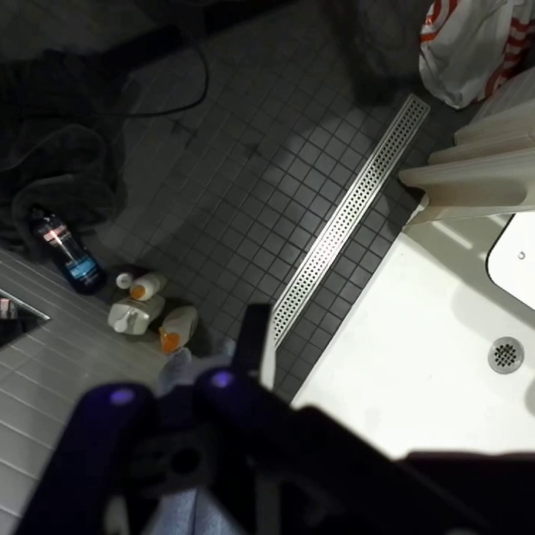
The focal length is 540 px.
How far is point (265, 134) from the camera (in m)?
1.468
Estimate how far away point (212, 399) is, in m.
0.106
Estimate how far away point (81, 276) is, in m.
1.382
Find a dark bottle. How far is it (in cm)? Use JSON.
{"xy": [70, 253], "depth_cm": 136.6}
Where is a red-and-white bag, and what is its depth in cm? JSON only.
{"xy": [464, 52], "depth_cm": 141.3}
